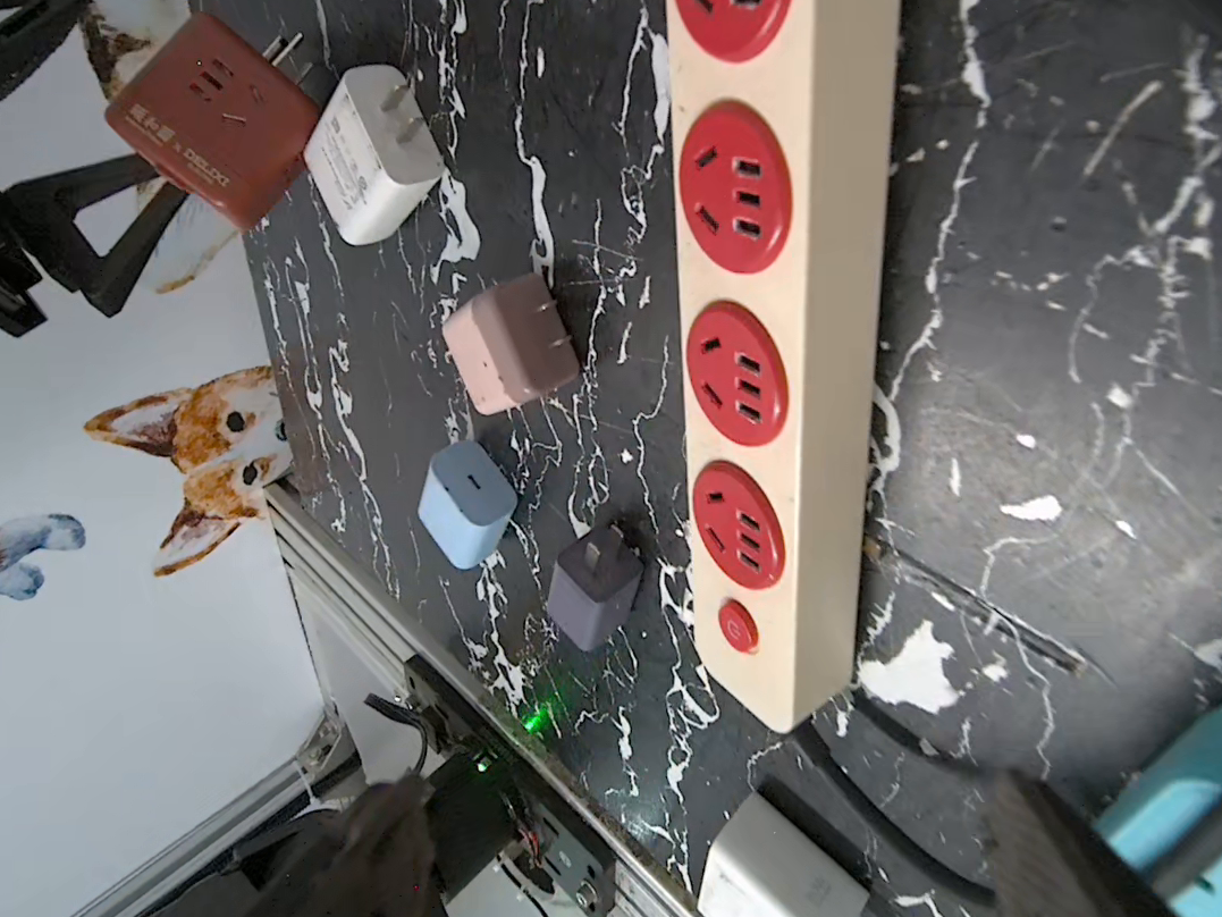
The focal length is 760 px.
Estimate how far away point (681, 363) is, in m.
0.261
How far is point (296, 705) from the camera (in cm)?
72.0
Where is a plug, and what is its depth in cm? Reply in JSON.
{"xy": [372, 151], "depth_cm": 29.2}
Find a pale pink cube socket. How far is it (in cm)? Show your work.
Position in the image: (508, 344)
Opposite edges: (486, 291), (532, 400)
Apparent size = √((532 − 486)² + (400 − 291)²) = 118 px
True size ≈ 4.1 cm
Depth = focal length × true size / apparent size = 760 × 4.1 / 118 = 26.4 cm
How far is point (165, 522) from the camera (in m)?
0.576
